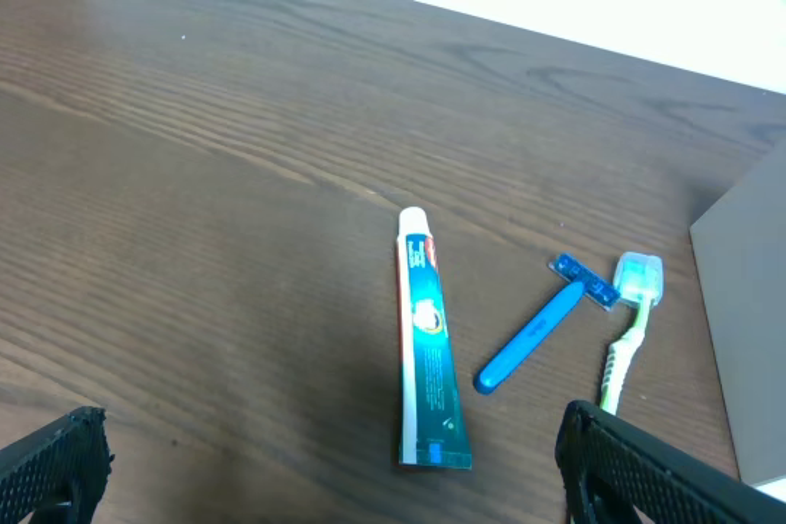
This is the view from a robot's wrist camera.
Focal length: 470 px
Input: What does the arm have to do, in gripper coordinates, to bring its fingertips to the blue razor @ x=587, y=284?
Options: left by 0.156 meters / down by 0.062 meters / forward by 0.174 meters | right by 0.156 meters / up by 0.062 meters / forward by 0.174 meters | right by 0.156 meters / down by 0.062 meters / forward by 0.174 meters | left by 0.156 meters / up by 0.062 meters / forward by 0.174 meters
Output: right by 0.156 meters / down by 0.062 meters / forward by 0.174 meters
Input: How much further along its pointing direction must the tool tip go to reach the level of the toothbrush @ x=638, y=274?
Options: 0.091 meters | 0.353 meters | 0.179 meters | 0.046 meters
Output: 0.179 meters
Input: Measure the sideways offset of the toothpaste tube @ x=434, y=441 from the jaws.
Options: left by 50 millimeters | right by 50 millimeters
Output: right by 50 millimeters
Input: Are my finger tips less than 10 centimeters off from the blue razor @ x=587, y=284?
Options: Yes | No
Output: No
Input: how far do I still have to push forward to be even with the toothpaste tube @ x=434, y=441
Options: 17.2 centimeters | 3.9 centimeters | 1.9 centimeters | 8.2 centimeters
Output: 8.2 centimeters
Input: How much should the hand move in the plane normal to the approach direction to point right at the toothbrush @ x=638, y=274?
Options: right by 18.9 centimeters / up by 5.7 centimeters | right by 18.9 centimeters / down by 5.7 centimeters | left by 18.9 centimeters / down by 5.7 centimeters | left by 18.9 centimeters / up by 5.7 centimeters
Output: right by 18.9 centimeters / down by 5.7 centimeters
